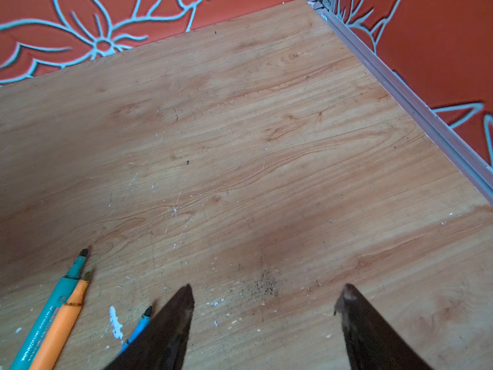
Query: In standard image coordinates, where y grows downward, which of the orange pen at (48, 355) or the blue pen at (64, 287) has the smaller y value?
Result: the blue pen
Query: For someone behind the camera facing the same way, is the blue pen at (64, 287) on their right-hand side?
Result: no
Query: To approach the orange pen at (48, 355) from its side facing toward the gripper, should you come in from the right or left, in the camera's view?
Result: right
